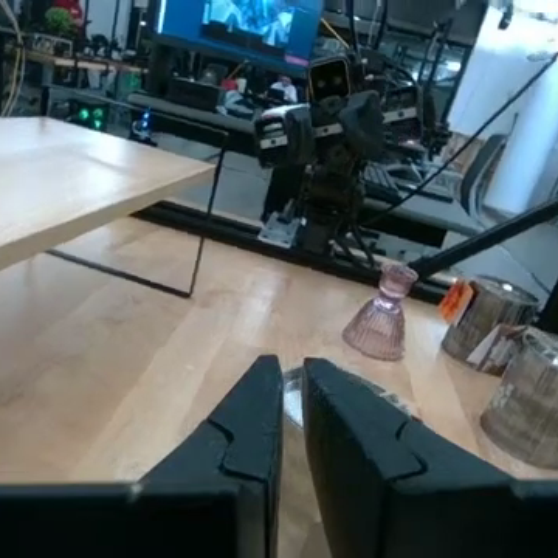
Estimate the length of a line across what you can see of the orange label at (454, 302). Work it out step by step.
Physical span ≈ 4.9 cm
Opposite edges: (444, 318), (467, 283)
Span in pixels = sqrt((467 - 444)^2 + (318 - 283)^2) = 42 px
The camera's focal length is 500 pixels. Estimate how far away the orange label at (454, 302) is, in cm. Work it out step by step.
Distance = focal length * physical span / span in pixels = 500 * 4.9 / 42 = 58.3 cm
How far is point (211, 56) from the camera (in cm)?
114.1
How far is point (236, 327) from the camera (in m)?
0.520
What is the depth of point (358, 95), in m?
0.533
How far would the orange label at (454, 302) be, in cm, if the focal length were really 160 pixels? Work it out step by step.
Distance = focal length * physical span / span in pixels = 160 * 4.9 / 42 = 18.7 cm
